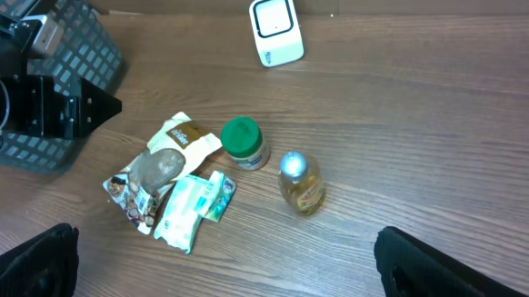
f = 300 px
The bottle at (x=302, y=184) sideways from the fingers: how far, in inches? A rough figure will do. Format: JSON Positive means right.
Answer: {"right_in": 3}
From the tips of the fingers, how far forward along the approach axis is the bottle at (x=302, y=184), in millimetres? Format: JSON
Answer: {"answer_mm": 232}
